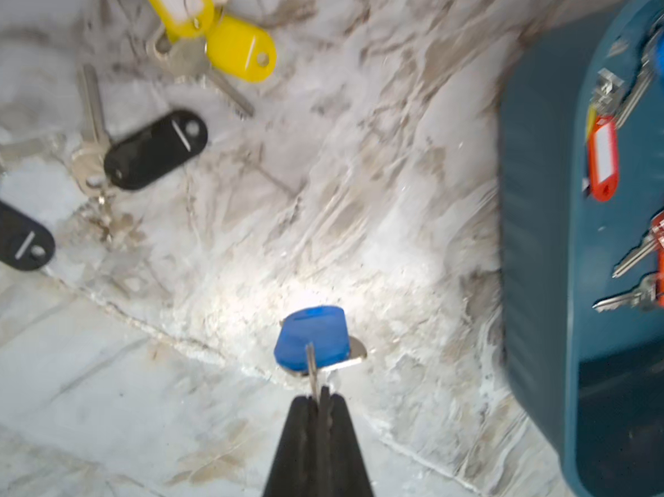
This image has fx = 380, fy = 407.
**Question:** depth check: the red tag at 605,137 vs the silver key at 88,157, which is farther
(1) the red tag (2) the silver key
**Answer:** (1)

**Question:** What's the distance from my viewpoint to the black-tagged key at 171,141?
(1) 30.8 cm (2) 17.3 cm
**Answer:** (2)

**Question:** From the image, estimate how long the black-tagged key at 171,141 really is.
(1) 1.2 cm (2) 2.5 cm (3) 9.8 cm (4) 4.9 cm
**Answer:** (4)

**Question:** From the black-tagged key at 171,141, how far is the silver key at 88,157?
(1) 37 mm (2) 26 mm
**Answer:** (1)

